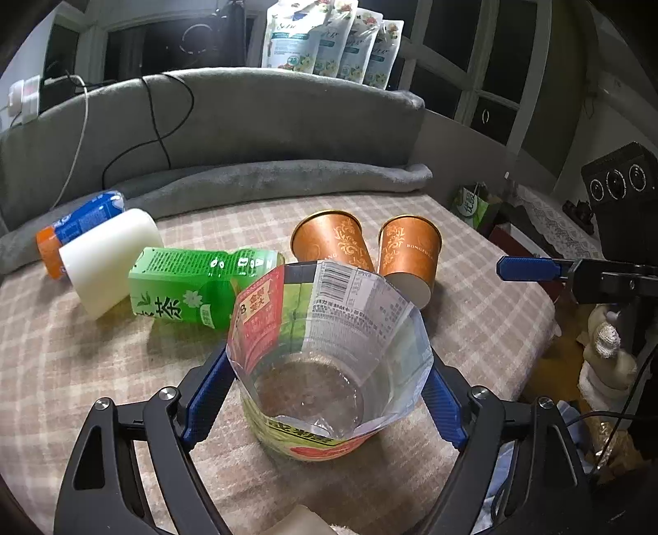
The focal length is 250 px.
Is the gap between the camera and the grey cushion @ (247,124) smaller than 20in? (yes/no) yes
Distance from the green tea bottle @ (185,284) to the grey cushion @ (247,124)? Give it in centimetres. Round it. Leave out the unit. 27
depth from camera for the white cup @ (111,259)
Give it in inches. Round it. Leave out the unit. 6
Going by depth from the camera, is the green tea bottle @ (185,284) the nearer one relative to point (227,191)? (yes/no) yes
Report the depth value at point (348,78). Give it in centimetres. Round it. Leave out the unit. 43
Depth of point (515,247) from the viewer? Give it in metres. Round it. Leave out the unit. 0.61
